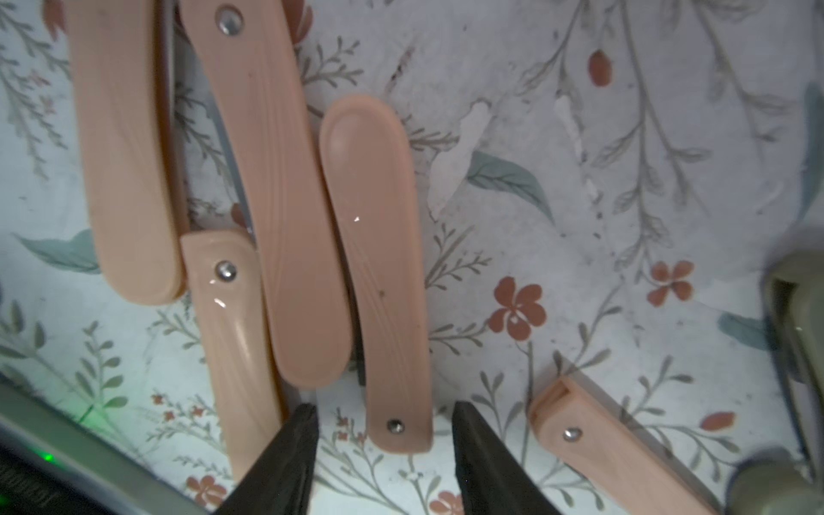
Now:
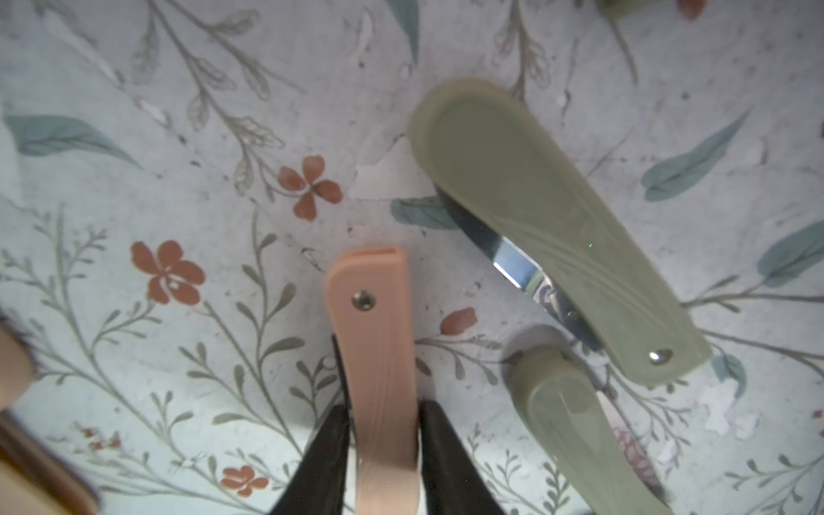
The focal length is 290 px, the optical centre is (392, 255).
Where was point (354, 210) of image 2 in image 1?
[692, 310]
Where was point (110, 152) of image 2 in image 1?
[538, 204]
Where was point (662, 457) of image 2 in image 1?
out of view
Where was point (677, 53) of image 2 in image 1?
out of view
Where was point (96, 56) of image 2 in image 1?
[576, 136]
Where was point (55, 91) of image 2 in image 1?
[527, 147]
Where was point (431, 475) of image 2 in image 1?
on the gripper
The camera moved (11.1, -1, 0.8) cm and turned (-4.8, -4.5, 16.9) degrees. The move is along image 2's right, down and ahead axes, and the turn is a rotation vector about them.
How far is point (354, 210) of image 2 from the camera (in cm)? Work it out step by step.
Same point in image 1: (692, 310)
Lens distortion: small
Corrected for the turn = (692, 310) rotated by (4.8, 4.5, -16.9) degrees = (743, 188)
Parallax in x = 743 - 354 = 389 px
Pixels from centre = 743 - 392 = 351 px
Depth = (focal length * move right - pixels from centre * move ahead) / parallax = (290 * 11.1 - 351 * 0.8) / 389 = (3219 - 280.8) / 389 = 2938.2 / 389 = 7.6 cm
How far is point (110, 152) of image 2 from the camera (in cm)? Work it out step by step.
Same point in image 1: (538, 204)
Lens distortion: small
Corrected for the turn = (538, 204) rotated by (4.8, 4.5, -16.9) degrees = (545, 129)
Parallax in x = 545 - 110 = 435 px
Pixels from centre = 545 - 392 = 153 px
Depth = (focal length * move right - pixels from centre * move ahead) / parallax = (290 * 11.1 - 153 * 0.8) / 435 = (3219 - 122.4) / 435 = 3096.6 / 435 = 7.1 cm
